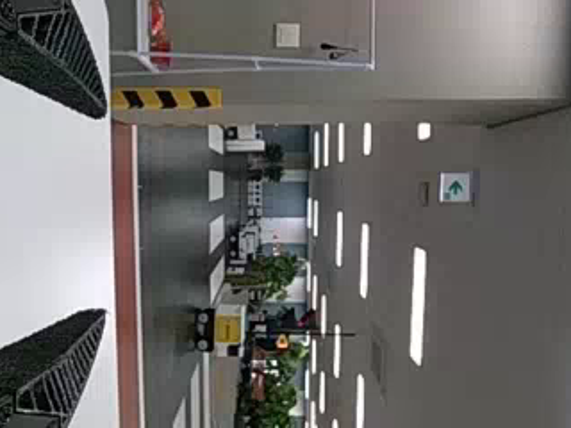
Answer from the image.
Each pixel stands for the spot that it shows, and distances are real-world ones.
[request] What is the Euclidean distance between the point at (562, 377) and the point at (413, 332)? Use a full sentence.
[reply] The vector from the point at (562, 377) to the point at (413, 332) has a length of 2.21 metres.
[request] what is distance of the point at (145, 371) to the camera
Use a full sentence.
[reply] The point at (145, 371) has a depth from the camera of 3.34 metres.
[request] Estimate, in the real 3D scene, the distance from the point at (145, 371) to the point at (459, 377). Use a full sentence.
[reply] The direct distance between the point at (145, 371) and the point at (459, 377) works out to 2.72 metres.
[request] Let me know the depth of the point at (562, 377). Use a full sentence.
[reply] From the lens, the point at (562, 377) is about 2.24 metres away.
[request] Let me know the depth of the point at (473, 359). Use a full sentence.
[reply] The distance from the camera to the point at (473, 359) is 3.15 metres.
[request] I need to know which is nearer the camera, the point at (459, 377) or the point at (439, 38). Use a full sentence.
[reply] Checking the point at (459, 377) against the point at (439, 38), the one with less depth is the point at (439, 38).
